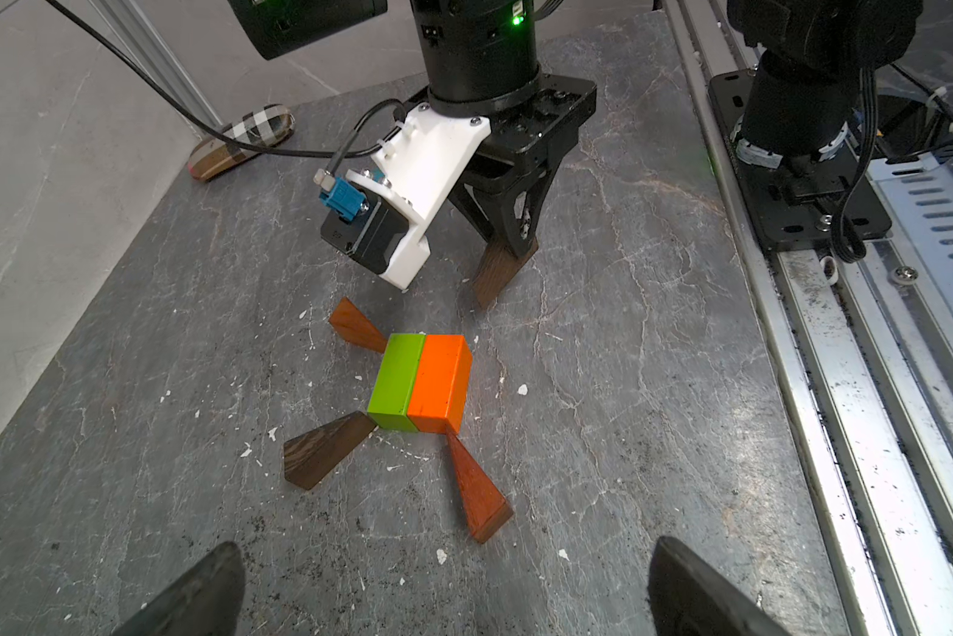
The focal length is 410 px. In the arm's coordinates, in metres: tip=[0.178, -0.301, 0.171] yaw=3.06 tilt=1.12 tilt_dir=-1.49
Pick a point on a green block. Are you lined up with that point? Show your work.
Green block: at (404, 344)
Where the gripper would land if lowered vertically: (539, 615)
Error right in the picture ≈ -0.072 m
Error up in the picture ≈ 0.157 m
Picture right, in the arm's axes = (cos(yaw), sin(yaw)) = (cos(3.06), sin(3.06)) = (-0.997, 0.082)
Picture up, in the arm's axes = (-sin(yaw), cos(yaw)) = (-0.082, -0.997)
Move = error right · picture right + error up · picture up = -0.072 · (-0.997, 0.082) + 0.157 · (-0.082, -0.997) = (0.059, -0.162) m
New position = tip + move = (0.178, -0.301) + (0.059, -0.162) = (0.237, -0.463) m
Distance to move = √(0.059² + (-0.162)²) = 0.172 m
Lined up (within 0.02 m)? 0.172 ≥ 0.02, so no
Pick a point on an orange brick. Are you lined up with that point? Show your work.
Orange brick: at (445, 364)
Where the gripper would land if lowered vertically: (539, 615)
Error right in the picture ≈ -0.041 m
Error up in the picture ≈ 0.135 m
Picture right, in the arm's axes = (cos(yaw), sin(yaw)) = (cos(3.06), sin(3.06)) = (-0.997, 0.082)
Picture up, in the arm's axes = (-sin(yaw), cos(yaw)) = (-0.082, -0.997)
Move = error right · picture right + error up · picture up = -0.041 · (-0.997, 0.082) + 0.135 · (-0.082, -0.997) = (0.030, -0.138) m
New position = tip + move = (0.178, -0.301) + (0.030, -0.138) = (0.208, -0.439) m
Distance to move = √(0.030² + (-0.138)²) = 0.141 m
Lined up (within 0.02 m)? 0.141 ≥ 0.02, so no
